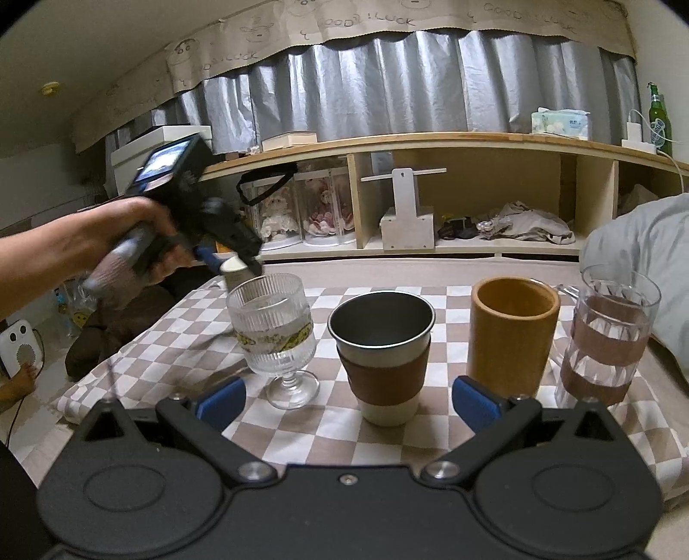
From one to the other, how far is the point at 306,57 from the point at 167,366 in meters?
1.054

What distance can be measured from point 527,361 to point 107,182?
6.150 ft

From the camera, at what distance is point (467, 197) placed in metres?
0.929

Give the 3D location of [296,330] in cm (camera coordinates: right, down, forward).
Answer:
(-4.8, 2.7, 27.4)

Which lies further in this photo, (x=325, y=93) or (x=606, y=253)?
(x=325, y=93)

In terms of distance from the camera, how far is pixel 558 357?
30.5 centimetres

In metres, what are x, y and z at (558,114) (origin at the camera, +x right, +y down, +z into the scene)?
(0.580, -0.517, 0.651)

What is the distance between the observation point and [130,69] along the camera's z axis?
965mm

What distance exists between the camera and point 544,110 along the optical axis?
0.685 m

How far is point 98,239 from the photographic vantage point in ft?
0.681

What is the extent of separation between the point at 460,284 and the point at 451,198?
430mm

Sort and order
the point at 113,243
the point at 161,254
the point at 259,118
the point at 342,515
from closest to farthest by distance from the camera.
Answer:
the point at 342,515 < the point at 113,243 < the point at 161,254 < the point at 259,118

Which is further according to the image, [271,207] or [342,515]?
[271,207]

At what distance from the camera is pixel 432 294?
1.591 feet

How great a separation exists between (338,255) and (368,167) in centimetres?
25.8

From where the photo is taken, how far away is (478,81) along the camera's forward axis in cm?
81.0

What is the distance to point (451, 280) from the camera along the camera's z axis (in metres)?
0.648

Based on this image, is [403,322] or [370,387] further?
[403,322]

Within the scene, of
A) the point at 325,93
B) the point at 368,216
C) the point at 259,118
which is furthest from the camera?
the point at 259,118

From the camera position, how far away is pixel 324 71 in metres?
0.893

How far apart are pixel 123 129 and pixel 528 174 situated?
1.783 m

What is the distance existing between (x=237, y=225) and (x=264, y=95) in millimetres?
1021

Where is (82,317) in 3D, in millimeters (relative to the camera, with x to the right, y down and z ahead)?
(-1215, 86, 1071)
